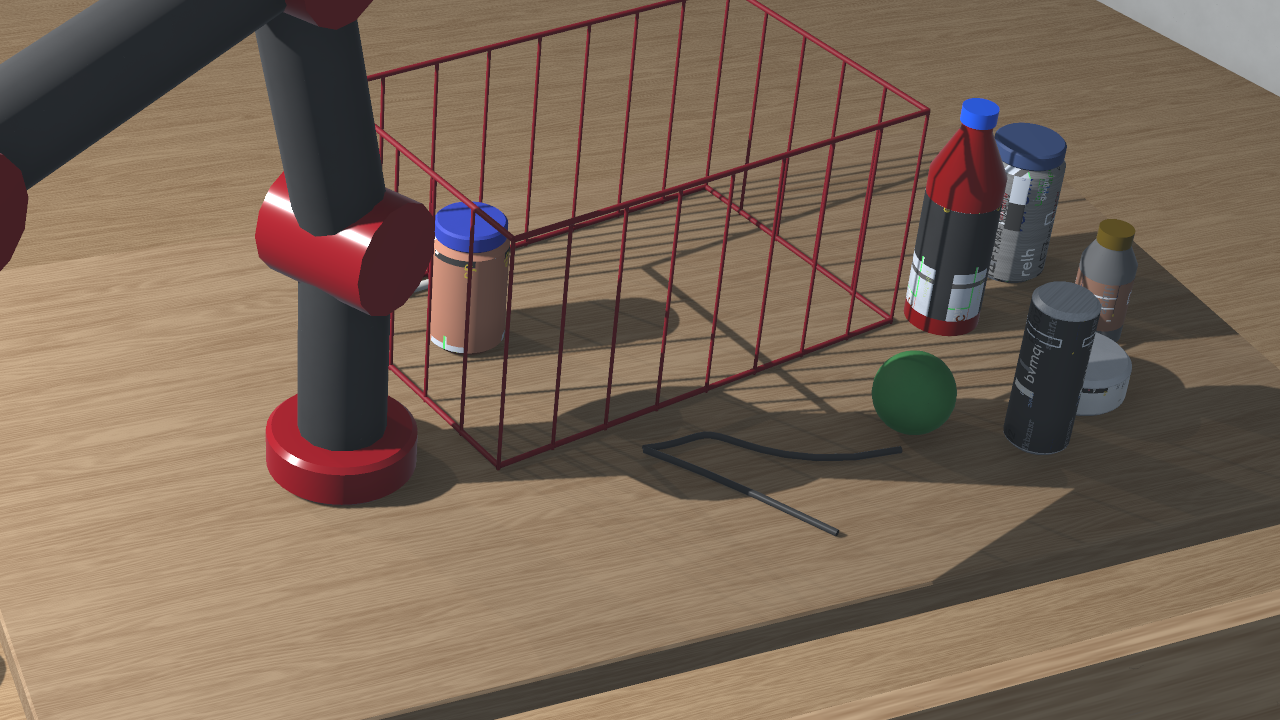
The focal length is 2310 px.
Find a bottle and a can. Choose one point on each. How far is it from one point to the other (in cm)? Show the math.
Bottle: at (1110, 273), depth ≈ 191.8 cm
Can: at (1051, 367), depth ≈ 176.8 cm
Difference in the image plane ≈ 10.8 cm
Depth difference = 191.8 − 176.8 = 15.0 cm
Distance = √(difference in the image plane² + depth difference²) = √(10.8² + 15.0²) = 18.5 cm
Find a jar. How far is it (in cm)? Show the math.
Pixel: (1027, 200)
Edge pixels: (1024, 281), (1031, 123)
Size in the image = √((1031 − 1024)² + (281 − 123)²) = 158 px
True size ≈ 13.8 cm
Distance = focal length × true size ÷ size in the image = 2310 × 13.8 ÷ 158 = 201.8 cm
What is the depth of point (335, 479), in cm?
167.0
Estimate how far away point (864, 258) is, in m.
2.042
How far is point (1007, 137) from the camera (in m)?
1.979
